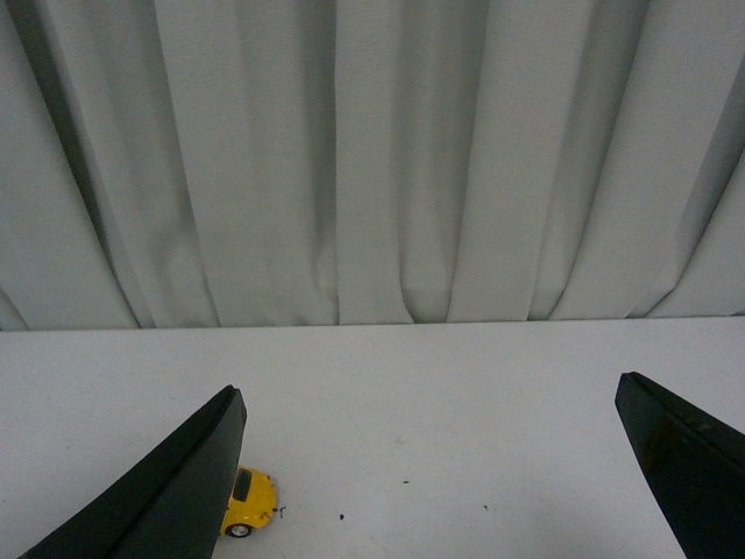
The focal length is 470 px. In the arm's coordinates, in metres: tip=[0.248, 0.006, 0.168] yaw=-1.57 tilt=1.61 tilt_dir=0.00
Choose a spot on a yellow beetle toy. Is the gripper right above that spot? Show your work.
Yellow beetle toy: pixel (249, 501)
Going straight down, the gripper lands: below the picture
Gap right in the picture ≈ -0.099 m
Gap up in the picture ≈ 0.139 m
Picture right, in the arm's axes = (cos(yaw), sin(yaw)) = (cos(-1.57), sin(-1.57)) = (0.001, -1.000)
Picture up, in the arm's axes = (-sin(yaw), cos(yaw)) = (1.000, 0.001)
Move = gap right × picture right + gap up × picture up = -0.099 × (0.001, -1.000) + 0.139 × (1.000, 0.001) = (0.139, 0.099) m
New position = tip + move = (0.248, 0.006) + (0.139, 0.099) = (0.387, 0.105) m
Distance to move = √(0.139² + 0.099²) = 0.171 m
Lined up (within 0.02 m)? 0.171 ≥ 0.02, so no
